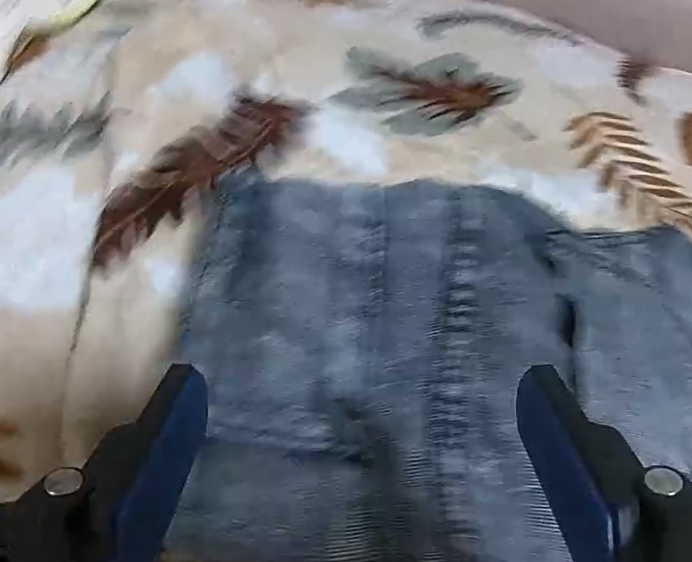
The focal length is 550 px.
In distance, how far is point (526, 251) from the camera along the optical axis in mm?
224

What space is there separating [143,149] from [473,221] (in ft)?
0.516

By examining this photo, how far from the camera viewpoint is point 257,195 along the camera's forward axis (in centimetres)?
22.6

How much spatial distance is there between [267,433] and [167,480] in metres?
0.083

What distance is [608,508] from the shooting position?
0.069 meters

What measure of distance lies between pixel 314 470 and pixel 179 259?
0.373 ft

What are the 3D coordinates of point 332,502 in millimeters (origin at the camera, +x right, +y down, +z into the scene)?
(-4, 65, 151)

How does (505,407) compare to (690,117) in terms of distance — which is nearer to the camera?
(505,407)

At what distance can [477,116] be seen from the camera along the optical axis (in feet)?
1.208

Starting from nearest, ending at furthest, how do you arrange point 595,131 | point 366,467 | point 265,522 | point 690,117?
point 265,522 → point 366,467 → point 595,131 → point 690,117

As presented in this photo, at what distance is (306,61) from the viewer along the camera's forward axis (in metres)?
0.370

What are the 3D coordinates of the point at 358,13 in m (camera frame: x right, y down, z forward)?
(0.010, -0.238, 0.448)

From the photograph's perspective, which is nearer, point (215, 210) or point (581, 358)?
point (581, 358)

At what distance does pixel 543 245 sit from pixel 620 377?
6.8cm

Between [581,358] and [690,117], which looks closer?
[581,358]

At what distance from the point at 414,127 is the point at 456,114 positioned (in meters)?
0.045

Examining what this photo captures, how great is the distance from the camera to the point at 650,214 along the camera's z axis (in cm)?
34.1

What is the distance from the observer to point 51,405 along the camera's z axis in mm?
178

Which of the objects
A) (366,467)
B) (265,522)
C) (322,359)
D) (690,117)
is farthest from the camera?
(690,117)

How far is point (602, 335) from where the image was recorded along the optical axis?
21.8 cm

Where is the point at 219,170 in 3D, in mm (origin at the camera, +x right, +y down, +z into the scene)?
(-65, -56, 270)

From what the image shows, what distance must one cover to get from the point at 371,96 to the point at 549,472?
31.1cm

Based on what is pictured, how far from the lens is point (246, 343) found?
18.7cm
